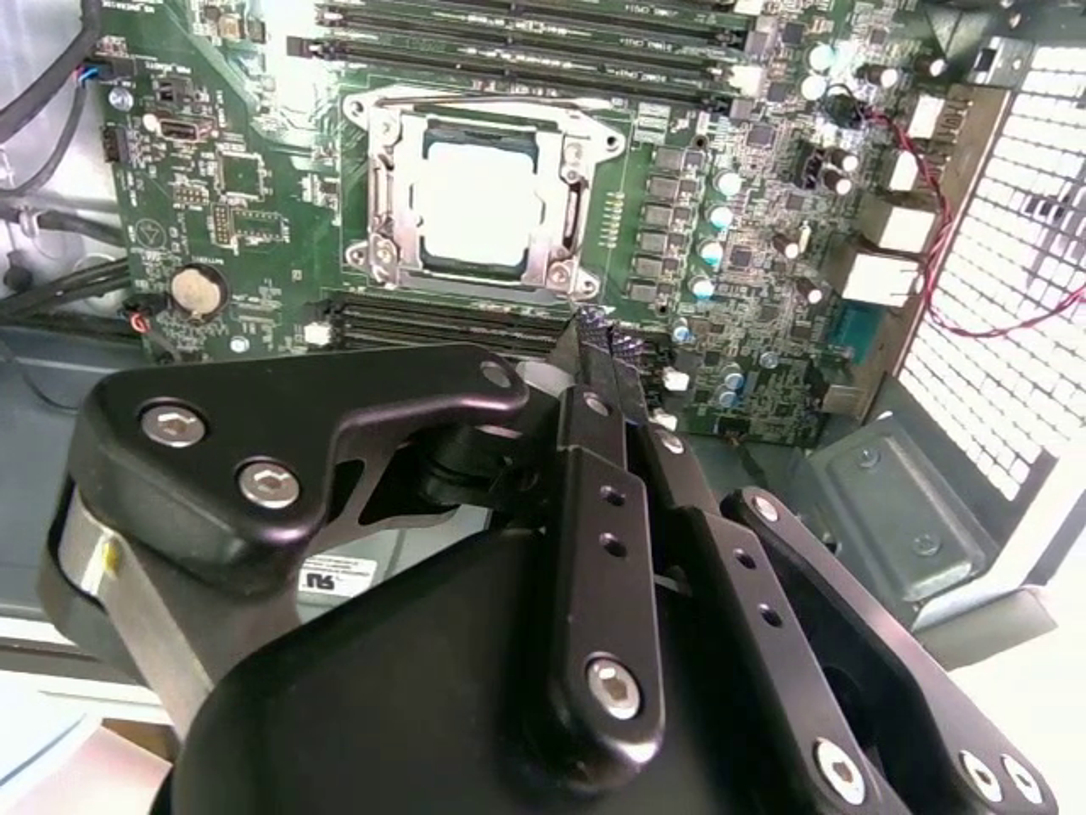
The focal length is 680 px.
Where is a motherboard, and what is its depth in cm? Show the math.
Position in the image: (352, 174)
Edges: (124, 222), (856, 222)
Size in pixels = 856 - 124 = 732 px
Actual size ≈ 28.9 cm
Depth = focal length × actual size / size in pixels = 680 × 28.9 / 732 = 26.8 cm
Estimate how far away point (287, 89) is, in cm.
24.2
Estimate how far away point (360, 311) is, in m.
0.281
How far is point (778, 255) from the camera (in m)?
0.265
